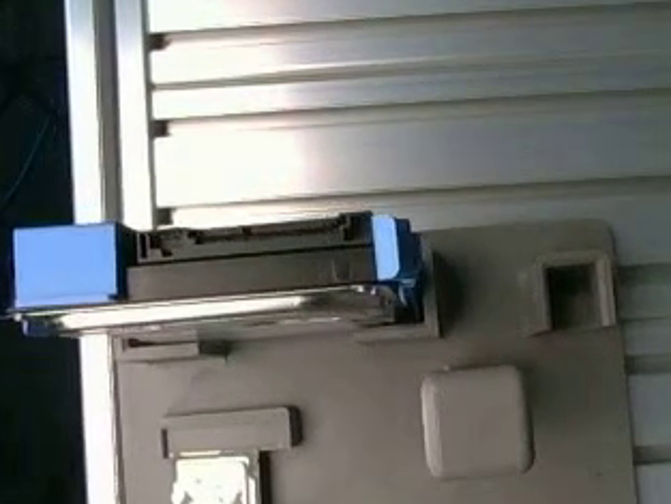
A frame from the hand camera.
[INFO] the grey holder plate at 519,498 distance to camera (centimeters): 35.1
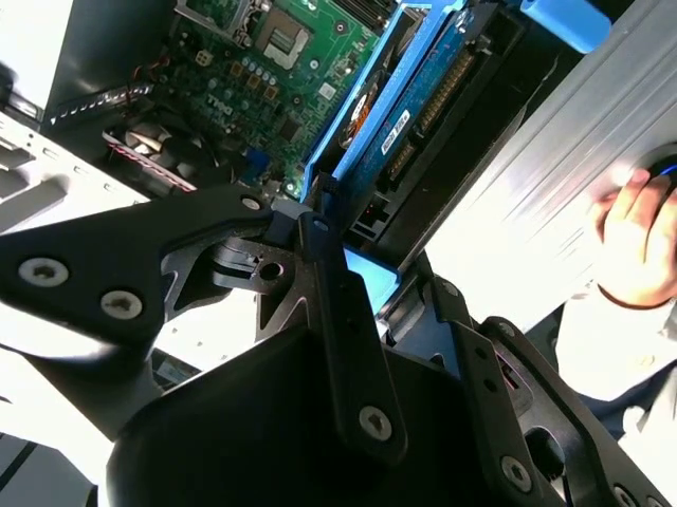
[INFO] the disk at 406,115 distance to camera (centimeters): 12.7
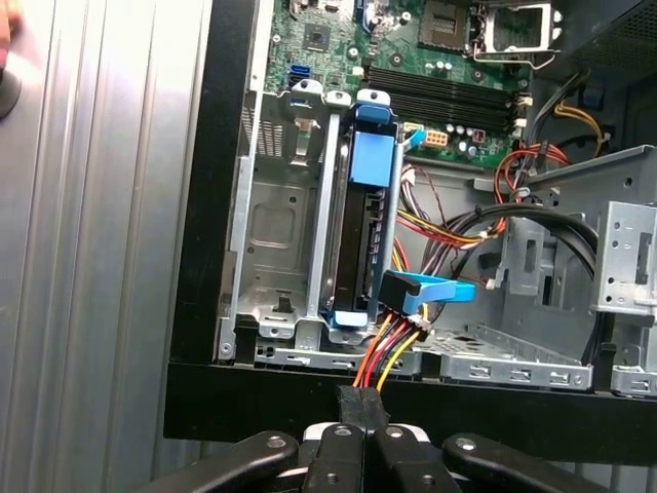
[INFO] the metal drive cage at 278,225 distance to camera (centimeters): 35.9
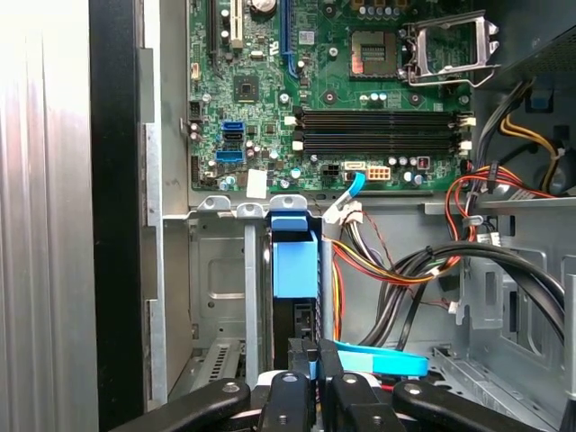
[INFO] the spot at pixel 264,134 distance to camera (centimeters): 30.6
